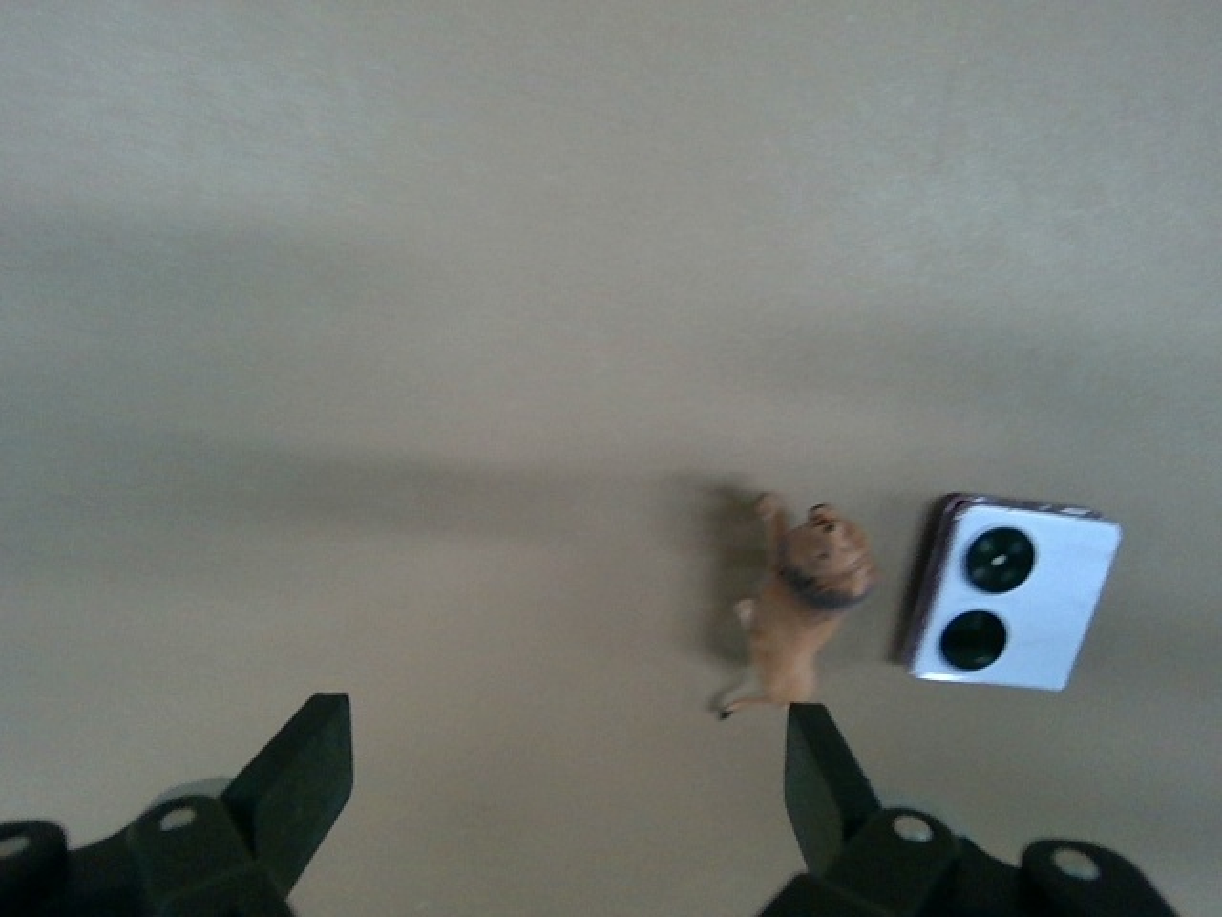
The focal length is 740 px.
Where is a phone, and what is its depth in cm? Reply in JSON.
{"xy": [1016, 568], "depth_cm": 31.3}
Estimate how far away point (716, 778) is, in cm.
36.5
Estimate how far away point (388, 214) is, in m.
0.282
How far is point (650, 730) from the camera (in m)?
0.356
